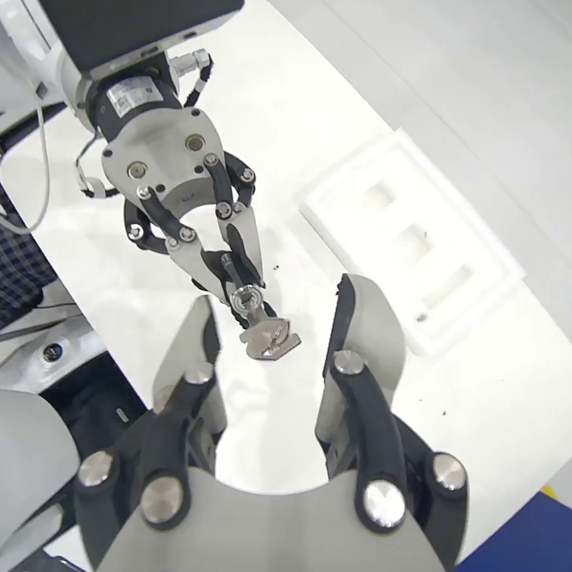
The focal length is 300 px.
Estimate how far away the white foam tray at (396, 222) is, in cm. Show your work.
Real size ≈ 31.3 cm
Edge pixels: (347, 162), (477, 322)
Size in the image = √((477 - 347)² + (322 - 162)²) = 206 px
Depth = focal length · real size / size in the image = 300 · 31.3 / 206 = 45.6 cm
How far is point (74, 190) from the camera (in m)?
0.48
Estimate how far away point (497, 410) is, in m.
0.44
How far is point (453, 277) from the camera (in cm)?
44.4
